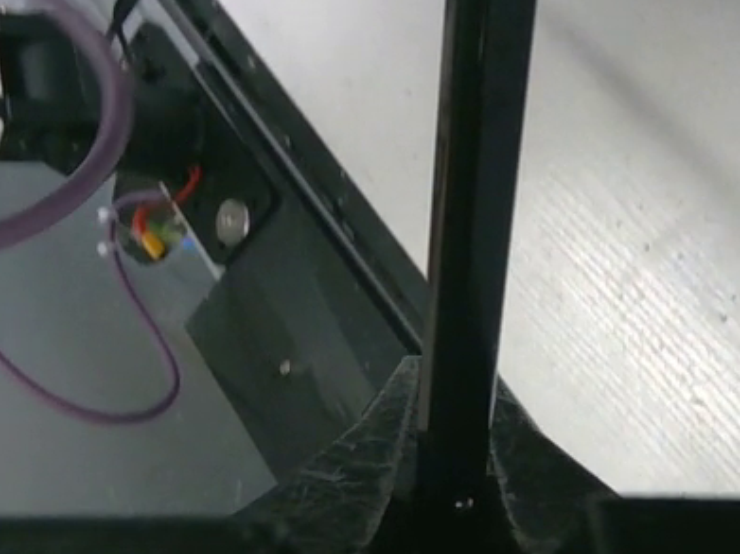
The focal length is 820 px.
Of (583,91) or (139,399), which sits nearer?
(583,91)

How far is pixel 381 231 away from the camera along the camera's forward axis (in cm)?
50.2

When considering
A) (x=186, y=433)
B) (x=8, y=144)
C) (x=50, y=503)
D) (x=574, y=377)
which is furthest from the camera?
(x=50, y=503)

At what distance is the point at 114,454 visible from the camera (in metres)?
0.64

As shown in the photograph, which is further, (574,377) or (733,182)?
(574,377)

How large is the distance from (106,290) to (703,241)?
0.46 meters

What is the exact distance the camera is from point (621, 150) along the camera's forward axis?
408mm

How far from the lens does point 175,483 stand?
600 millimetres

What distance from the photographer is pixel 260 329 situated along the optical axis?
0.55 m

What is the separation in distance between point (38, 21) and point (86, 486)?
0.35 m

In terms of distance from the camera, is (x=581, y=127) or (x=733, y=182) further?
(x=581, y=127)

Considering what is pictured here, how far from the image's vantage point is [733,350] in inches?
14.53

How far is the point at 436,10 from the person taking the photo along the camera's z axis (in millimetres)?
482

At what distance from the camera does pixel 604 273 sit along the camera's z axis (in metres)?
0.41

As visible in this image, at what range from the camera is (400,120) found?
49.5cm

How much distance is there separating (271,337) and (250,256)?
0.06 m

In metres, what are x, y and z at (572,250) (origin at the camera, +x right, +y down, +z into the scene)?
(0.107, -0.014, 0.423)

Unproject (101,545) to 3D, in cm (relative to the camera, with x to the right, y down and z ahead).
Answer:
(-1.1, 1.1, 3.4)

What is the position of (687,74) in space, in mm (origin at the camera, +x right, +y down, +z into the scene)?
(157, -100, 388)

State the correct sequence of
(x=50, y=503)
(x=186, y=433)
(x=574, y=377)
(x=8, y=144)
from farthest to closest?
(x=50, y=503) → (x=186, y=433) → (x=8, y=144) → (x=574, y=377)

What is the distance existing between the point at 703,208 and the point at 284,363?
0.28 meters

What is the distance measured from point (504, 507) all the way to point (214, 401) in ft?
1.70

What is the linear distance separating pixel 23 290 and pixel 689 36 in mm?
576
